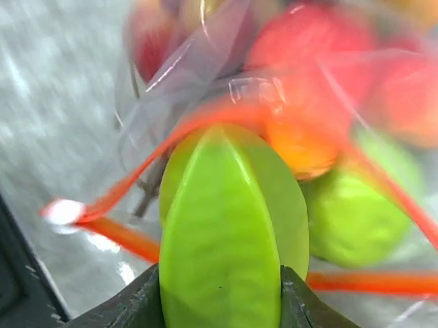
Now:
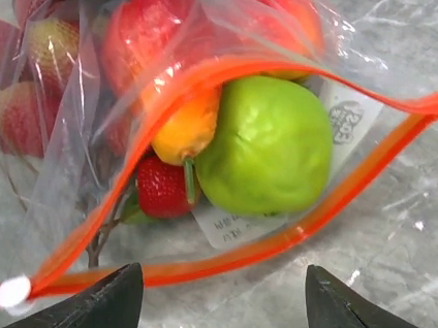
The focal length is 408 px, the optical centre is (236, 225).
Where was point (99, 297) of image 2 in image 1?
on the gripper
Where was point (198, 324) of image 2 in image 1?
hidden
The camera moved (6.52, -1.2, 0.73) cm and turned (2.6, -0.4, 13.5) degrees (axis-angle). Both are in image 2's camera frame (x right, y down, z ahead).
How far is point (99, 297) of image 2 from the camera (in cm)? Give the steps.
In image 1: it moves with the camera, so can't triangulate
Depth ~ 10.9 cm
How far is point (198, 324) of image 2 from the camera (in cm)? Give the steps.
In image 1: hidden, so can't triangulate
Depth ~ 24.8 cm
